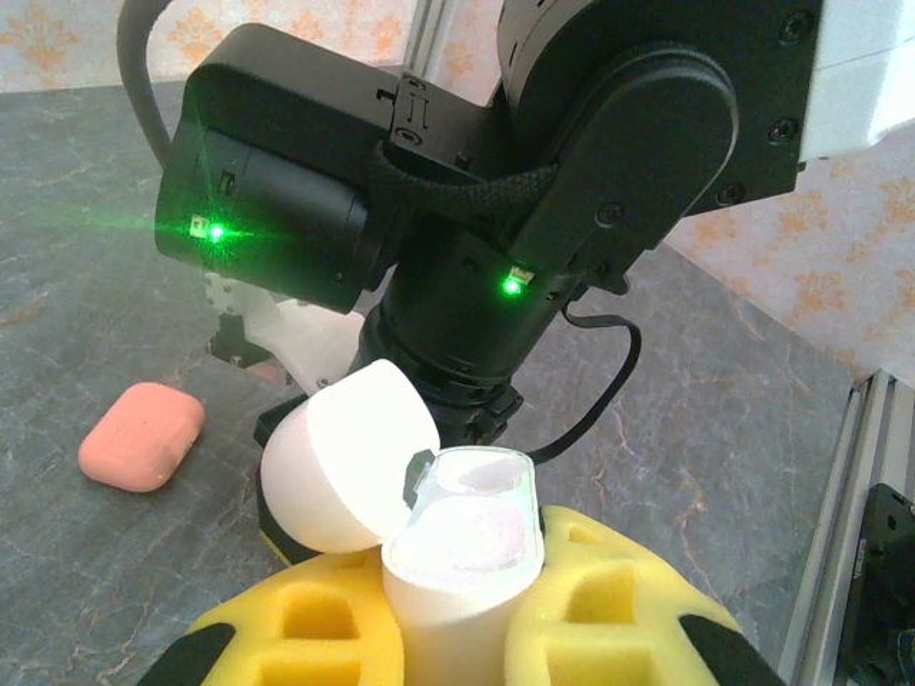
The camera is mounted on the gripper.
If the white case at x=465, y=550 were picked up and set down at the pink case at x=140, y=435, which way would it have moved across the image: left or right? Answer: left
Would a finger opening of 2 centimetres be too small for the pink case at x=140, y=435? Answer: yep
If the gripper picked up the pink case at x=140, y=435, would it bring it closer to the camera or farther from the camera to place it at the white case at x=465, y=550? Answer: closer
